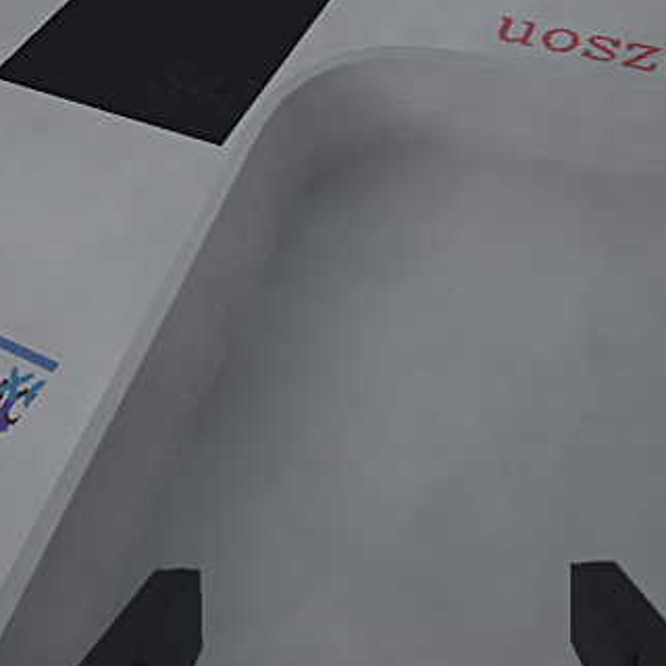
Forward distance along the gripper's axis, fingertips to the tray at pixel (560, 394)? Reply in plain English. Estimated 5.3 cm.
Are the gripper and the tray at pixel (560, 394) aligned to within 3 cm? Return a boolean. False
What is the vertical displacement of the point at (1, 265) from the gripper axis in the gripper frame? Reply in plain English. Target offset 6.4 cm up.
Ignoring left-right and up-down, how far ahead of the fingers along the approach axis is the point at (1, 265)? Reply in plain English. Looks like 10.2 cm.
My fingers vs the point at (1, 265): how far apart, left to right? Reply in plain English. Best guess: 13.3 cm to the left.
